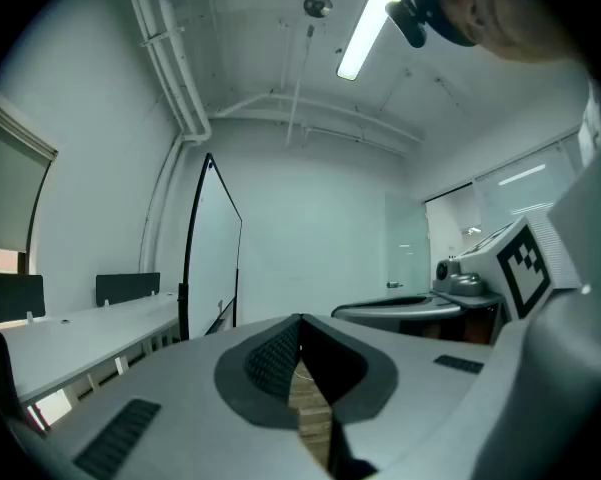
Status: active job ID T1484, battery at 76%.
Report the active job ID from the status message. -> T1484
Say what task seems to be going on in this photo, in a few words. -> No clear task; the gripper is empty
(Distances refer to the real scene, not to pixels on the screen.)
Checking: how far is the spot at (249, 109) from the spot at (348, 266)? -> 8.3 ft.
Determine the additional camera distance of the spot at (348, 266) over the whiteboard located at (218, 258). -> 3.3 ft.
Estimate the camera's range to the spot at (308, 261). -> 5.9 ft.
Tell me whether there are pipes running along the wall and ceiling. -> Yes, white pipes run along the wall and ceiling.
How far is it from the whiteboard located at (218, 258) over to the spot at (247, 261)? -> 2.7 ft.
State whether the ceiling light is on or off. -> On
